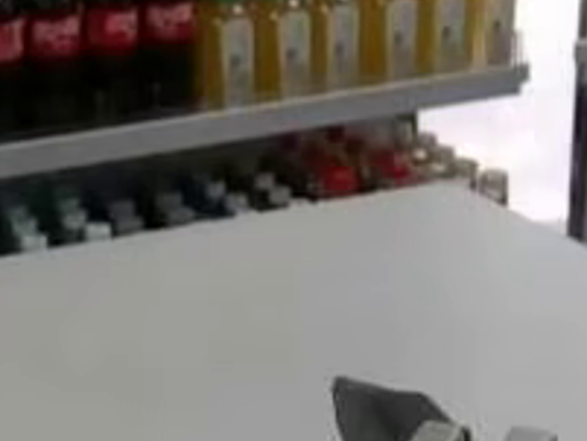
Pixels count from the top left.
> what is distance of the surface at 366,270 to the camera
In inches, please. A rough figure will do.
23
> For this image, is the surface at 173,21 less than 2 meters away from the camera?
Yes
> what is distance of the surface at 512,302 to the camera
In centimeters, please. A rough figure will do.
55
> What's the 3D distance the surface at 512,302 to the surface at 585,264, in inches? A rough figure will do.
3
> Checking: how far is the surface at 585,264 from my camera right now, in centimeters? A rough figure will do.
60
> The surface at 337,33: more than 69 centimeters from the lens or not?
Yes
